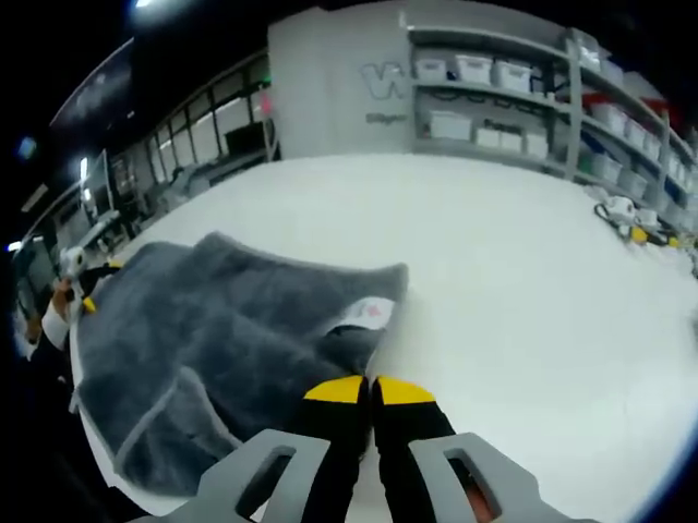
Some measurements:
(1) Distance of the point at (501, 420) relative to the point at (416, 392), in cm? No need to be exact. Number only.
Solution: 9
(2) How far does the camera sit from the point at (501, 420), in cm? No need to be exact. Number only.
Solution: 11
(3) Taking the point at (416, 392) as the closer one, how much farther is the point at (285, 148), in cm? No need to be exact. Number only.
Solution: 238
